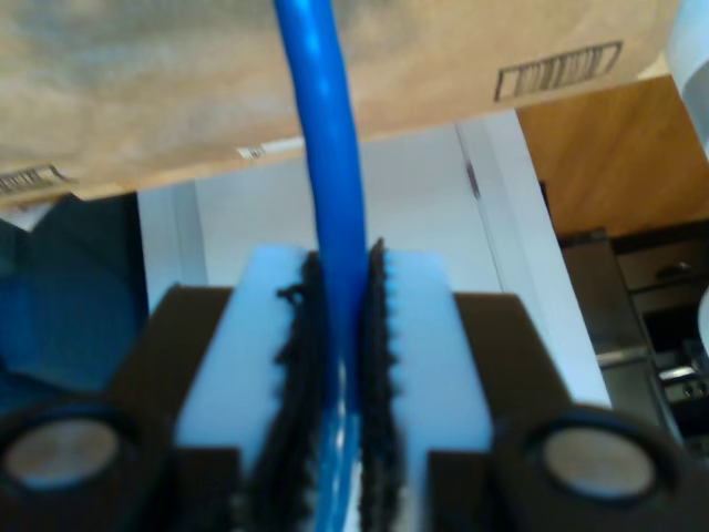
The image puts the spot at column 409, row 150 at a depth of 1.97 m.
The range from the camera to the spot at column 447, row 152 is 1.98 m.
Comparing the spot at column 6, row 399 with the spot at column 562, row 345, the object at greater depth is the spot at column 562, row 345.
In this image, the depth of the spot at column 20, row 55 is roughly 0.35 m.
The distance between the lens and the spot at column 458, row 182 is 1.95 m.
The camera is separated from the spot at column 12, row 302 by 1.28 m.
